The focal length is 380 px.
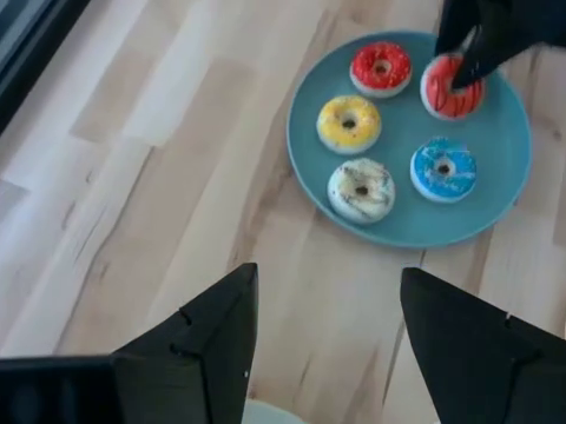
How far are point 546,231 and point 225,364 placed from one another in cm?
29.0

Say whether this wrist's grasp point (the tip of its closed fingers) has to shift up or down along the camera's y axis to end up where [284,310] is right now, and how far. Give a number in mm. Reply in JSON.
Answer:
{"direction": "down", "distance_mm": 50}

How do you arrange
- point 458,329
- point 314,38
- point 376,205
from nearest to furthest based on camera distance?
point 458,329
point 376,205
point 314,38

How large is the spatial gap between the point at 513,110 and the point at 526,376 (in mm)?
295

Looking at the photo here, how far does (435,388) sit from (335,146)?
22.3cm

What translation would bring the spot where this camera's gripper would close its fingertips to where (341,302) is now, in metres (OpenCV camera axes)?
(0.026, 0.044, 0.160)

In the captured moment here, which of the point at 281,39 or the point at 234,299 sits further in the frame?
the point at 281,39

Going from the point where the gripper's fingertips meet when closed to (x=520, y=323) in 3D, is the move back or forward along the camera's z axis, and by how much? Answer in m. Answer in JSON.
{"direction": "back", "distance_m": 0.038}

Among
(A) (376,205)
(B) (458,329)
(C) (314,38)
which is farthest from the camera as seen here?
(C) (314,38)

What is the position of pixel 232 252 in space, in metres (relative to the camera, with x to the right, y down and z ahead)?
(-0.037, 0.030, 0.286)

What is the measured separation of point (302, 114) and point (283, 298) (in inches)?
5.63

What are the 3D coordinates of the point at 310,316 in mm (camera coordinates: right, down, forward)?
(20, 73, 268)

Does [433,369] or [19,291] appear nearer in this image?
[433,369]

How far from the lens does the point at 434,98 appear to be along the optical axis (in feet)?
0.968

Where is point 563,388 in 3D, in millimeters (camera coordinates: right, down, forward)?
(39, 24, 50)

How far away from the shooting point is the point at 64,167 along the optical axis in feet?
1.038

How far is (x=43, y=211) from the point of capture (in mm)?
305

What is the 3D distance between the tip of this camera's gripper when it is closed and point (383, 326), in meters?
0.173

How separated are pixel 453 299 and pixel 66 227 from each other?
0.299 meters

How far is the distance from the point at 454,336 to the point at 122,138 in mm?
309

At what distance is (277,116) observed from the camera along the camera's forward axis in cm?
31.9

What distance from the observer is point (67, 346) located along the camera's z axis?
0.895ft

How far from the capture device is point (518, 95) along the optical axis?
1.021 feet

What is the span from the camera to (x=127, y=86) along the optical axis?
13.27 inches

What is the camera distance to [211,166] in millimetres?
309

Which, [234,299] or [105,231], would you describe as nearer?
[234,299]

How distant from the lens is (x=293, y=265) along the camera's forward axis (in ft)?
0.918
